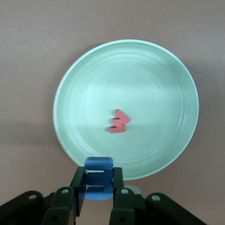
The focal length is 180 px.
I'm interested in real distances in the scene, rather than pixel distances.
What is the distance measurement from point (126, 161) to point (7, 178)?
0.641 ft

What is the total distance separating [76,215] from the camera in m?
0.128

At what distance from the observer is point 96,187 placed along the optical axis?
0.147 m

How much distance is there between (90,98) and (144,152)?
4.70 inches

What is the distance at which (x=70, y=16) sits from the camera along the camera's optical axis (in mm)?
234

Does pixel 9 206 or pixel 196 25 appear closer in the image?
pixel 9 206

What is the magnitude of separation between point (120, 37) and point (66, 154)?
7.61 inches

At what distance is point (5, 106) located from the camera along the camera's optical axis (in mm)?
259

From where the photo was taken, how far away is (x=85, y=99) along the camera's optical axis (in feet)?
0.850

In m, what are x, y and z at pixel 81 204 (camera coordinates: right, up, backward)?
(-0.023, -0.070, -0.137)

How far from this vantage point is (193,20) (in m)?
0.248

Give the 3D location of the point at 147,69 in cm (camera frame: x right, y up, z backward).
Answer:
(4.8, 6.0, -25.4)

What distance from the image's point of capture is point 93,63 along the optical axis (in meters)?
0.241

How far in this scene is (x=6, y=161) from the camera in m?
0.282

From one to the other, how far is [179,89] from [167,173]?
14.9cm

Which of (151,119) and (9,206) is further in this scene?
(151,119)

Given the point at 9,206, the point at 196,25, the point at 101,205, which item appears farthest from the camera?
the point at 101,205

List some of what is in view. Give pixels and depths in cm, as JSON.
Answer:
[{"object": "green plate", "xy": [72, 79], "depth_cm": 23.9}]
